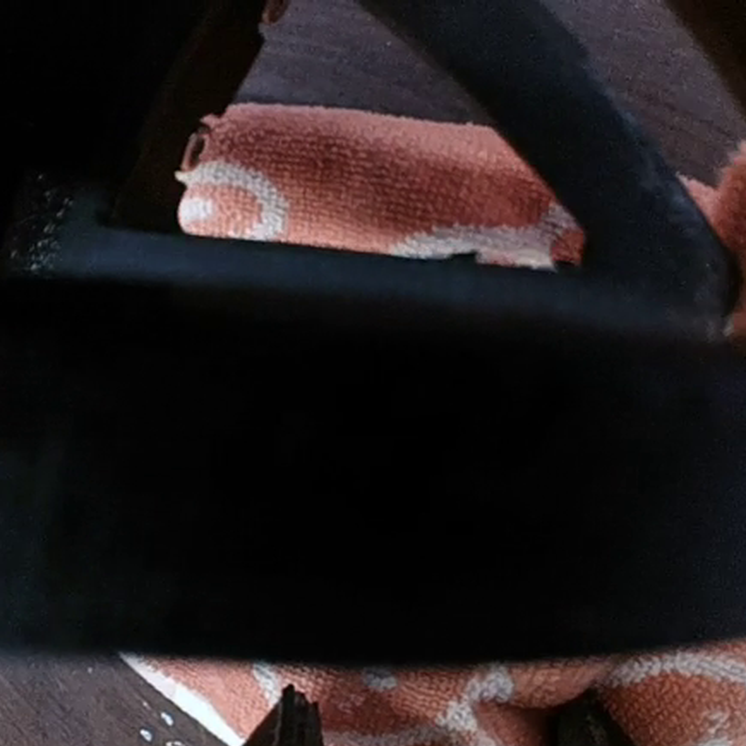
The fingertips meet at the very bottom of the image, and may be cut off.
[request] Give the straight-line distance between the cloth at (436, 745) and the tool tip.
[reply] ~0.2 inches
